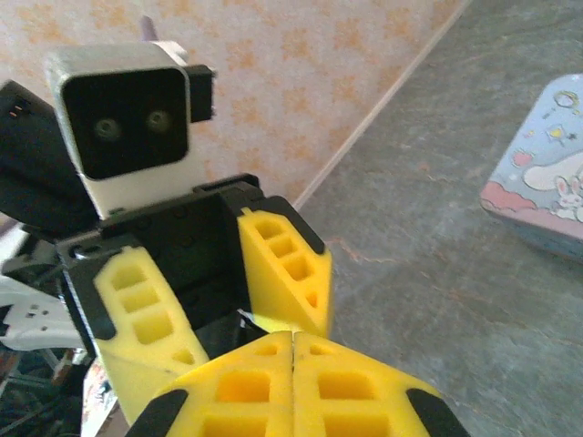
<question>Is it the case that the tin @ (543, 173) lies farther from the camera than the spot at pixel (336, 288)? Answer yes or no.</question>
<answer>no</answer>
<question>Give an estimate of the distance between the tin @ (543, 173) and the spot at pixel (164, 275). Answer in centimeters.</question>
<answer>27.4 centimeters</answer>
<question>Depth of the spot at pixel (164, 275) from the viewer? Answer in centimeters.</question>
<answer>16.4 centimeters</answer>
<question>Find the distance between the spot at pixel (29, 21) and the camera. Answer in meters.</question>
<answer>0.493 meters</answer>
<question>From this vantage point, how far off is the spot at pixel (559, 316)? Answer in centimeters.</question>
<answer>28.1 centimeters</answer>
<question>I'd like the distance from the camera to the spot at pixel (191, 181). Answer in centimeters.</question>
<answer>17.0 centimeters</answer>
